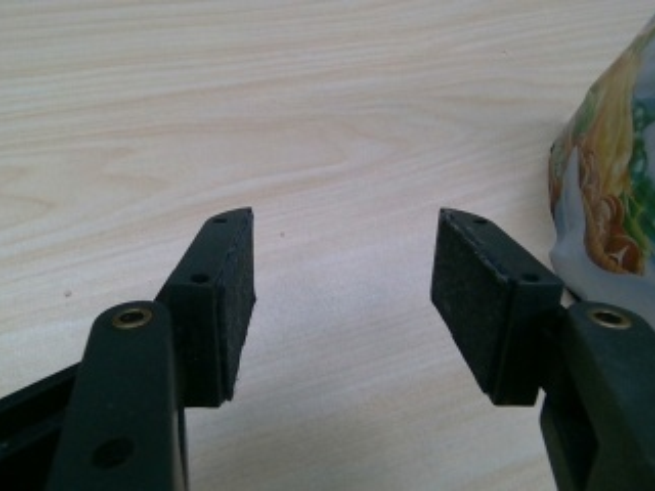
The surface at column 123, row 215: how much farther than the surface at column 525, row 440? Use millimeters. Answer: 31mm
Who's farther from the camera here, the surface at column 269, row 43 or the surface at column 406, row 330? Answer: the surface at column 269, row 43
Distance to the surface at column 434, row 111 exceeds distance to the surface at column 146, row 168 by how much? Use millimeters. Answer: 37mm
